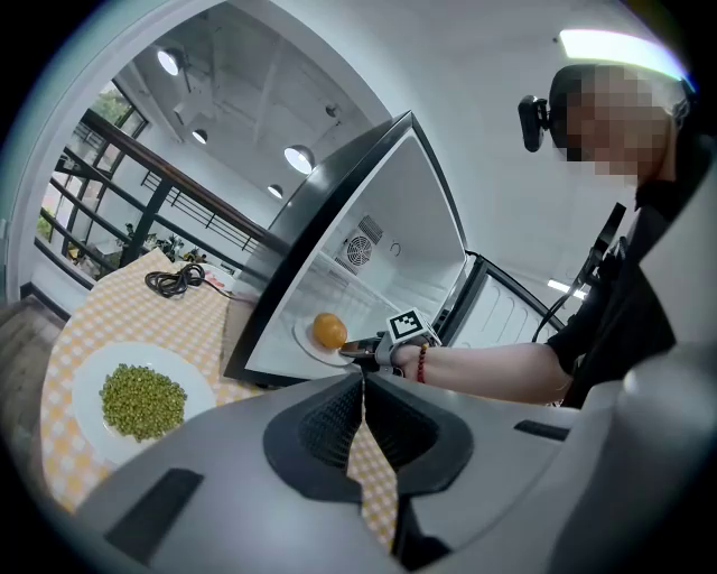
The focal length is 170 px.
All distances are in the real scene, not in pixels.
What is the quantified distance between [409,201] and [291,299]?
0.376 meters

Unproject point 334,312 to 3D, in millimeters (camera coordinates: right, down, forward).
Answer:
(-82, 72, 508)

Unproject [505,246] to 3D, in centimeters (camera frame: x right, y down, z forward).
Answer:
(307.6, -90.7, 289.2)

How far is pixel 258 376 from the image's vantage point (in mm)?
197

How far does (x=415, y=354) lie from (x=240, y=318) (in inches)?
11.11

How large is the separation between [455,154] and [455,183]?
1.127 feet

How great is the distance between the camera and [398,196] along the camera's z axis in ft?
1.208

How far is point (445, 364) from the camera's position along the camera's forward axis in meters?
0.245

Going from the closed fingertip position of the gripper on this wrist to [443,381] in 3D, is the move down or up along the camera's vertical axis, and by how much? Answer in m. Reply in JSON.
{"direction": "down", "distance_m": 0.098}

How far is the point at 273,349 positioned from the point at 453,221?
1.479 feet

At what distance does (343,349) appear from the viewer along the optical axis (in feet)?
1.190

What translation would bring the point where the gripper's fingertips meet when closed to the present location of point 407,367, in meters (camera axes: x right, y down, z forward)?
(0.073, 0.085, 0.166)

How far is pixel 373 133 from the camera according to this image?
0.743 ft

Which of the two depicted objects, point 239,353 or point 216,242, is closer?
point 239,353

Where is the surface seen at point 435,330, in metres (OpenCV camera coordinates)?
(0.206, 0.116, 0.442)

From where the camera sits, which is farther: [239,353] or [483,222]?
[483,222]

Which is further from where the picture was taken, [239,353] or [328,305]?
[328,305]

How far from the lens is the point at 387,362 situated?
0.924ft

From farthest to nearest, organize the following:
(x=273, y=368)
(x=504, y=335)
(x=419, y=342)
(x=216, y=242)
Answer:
(x=216, y=242) → (x=504, y=335) → (x=419, y=342) → (x=273, y=368)

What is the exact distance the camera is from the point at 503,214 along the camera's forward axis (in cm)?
238.6

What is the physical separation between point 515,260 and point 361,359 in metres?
4.443

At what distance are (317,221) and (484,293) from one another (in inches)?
18.42

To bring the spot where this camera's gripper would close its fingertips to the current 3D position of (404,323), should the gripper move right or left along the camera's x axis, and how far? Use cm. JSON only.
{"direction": "right", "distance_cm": 7.4}

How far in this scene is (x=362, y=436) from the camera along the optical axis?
24.4 centimetres

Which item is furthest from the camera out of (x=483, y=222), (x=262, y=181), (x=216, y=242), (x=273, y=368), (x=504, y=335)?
(x=216, y=242)

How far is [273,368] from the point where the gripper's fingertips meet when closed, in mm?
182

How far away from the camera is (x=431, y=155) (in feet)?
0.799
